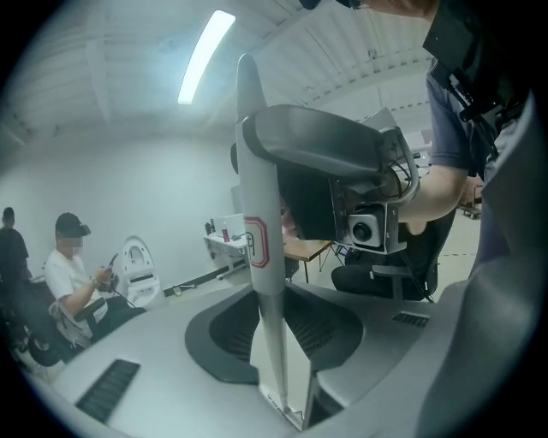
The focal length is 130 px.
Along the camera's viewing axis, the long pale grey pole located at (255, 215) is 6 centimeters out.
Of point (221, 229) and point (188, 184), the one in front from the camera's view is point (221, 229).
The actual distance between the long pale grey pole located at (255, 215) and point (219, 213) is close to 225 centimeters.
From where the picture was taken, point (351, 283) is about 78 centimeters away.
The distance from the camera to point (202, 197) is 195 centimeters.
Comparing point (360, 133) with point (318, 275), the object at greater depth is point (318, 275).
